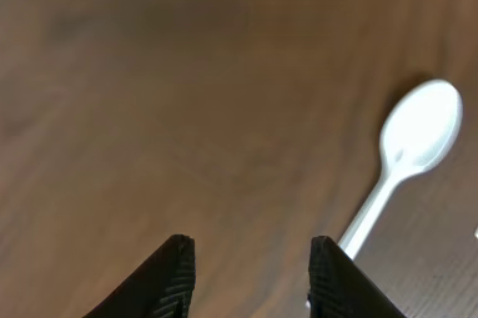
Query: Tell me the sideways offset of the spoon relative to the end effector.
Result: Maybe 10.8 centimetres right.
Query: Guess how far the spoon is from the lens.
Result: Maybe 25.3 centimetres.
